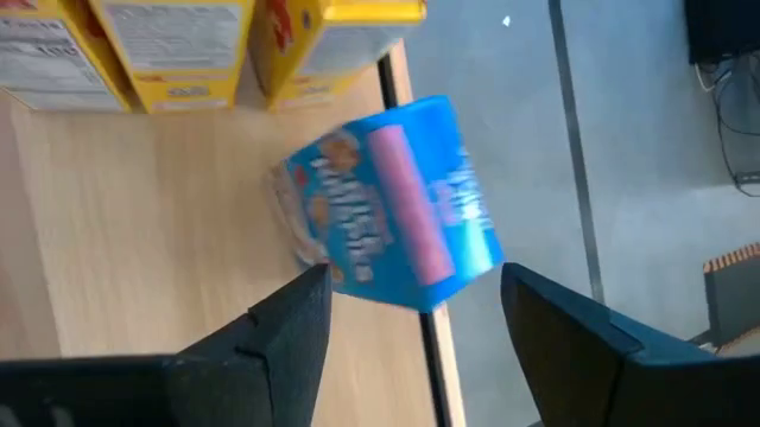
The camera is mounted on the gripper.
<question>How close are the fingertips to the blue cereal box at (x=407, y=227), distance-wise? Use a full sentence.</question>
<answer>Right now, the blue cereal box at (x=407, y=227) is 2.2 centimeters from the gripper tips.</answer>
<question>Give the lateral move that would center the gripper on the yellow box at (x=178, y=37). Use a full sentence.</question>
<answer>Measured sideways from the fingers, the position of the yellow box at (x=178, y=37) is 8.1 centimeters left.</answer>
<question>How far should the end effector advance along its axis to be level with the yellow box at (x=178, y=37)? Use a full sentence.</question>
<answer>The yellow box at (x=178, y=37) lies ahead of the gripper tips, along the gripper axis, by 4.5 centimeters.</answer>
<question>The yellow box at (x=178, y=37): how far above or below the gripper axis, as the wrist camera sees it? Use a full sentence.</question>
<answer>The vertical component of the yellow box at (x=178, y=37)'s offset from the gripper axis, in the wrist image, is 6.6 centimeters up.</answer>
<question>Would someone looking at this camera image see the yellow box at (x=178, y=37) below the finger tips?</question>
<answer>No.</answer>
